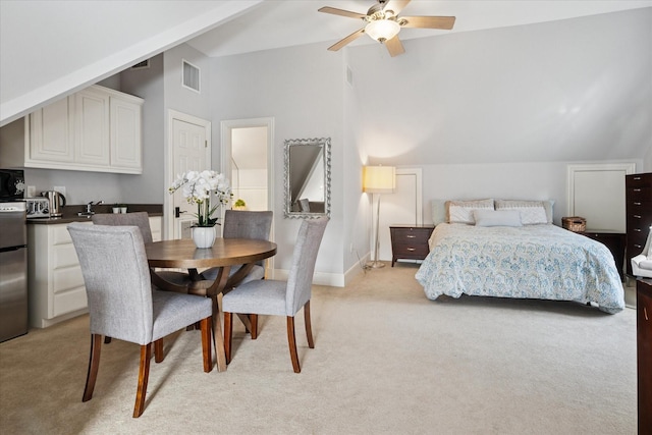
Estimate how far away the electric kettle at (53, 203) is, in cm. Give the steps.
Edges: (53, 190), (53, 217)
Physical span ≈ 23.8 cm
Apparent span = 217 - 190 = 27 px
Focal length ≈ 370 px
Depth = focal length * physical span / apparent span = 370 * 23.8 / 27 = 326.1 cm
